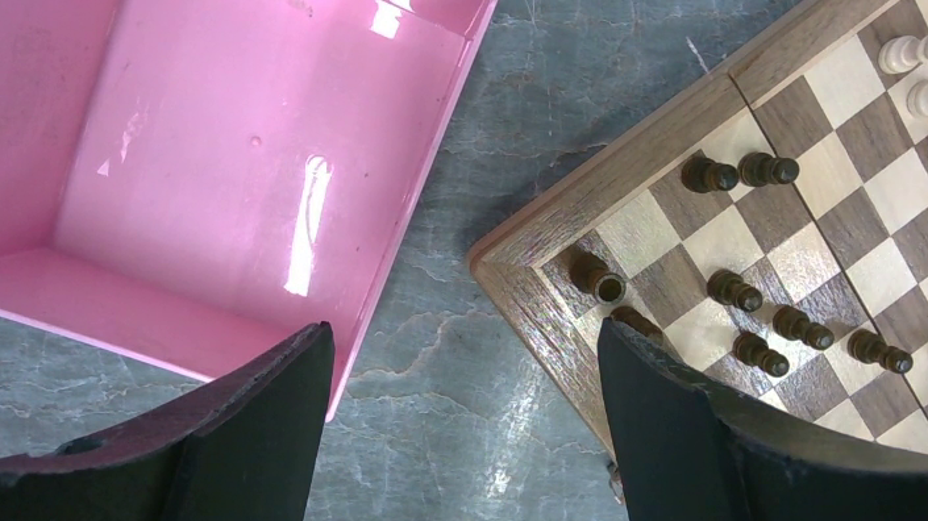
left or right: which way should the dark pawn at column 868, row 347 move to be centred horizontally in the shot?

left

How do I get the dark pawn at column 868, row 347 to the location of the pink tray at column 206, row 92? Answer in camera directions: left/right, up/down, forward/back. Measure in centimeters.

left 31 centimetres, then up 12 centimetres, then back 3 centimetres

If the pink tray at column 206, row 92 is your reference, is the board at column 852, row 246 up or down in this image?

down

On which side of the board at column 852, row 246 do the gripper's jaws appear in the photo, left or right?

left

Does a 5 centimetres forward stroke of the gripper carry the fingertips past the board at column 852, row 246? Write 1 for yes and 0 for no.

0

